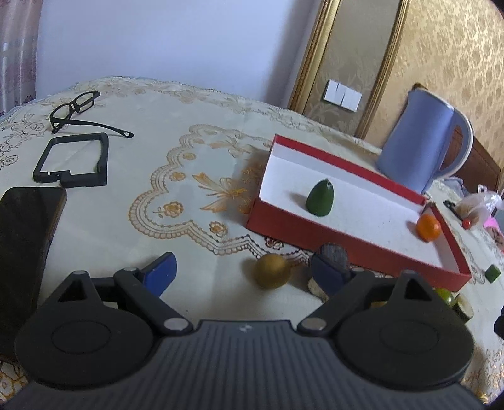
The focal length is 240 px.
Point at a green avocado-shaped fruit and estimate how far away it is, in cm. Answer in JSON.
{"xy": [319, 201], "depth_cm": 24.7}
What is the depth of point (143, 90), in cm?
49.5
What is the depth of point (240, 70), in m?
0.85
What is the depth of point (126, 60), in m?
0.74
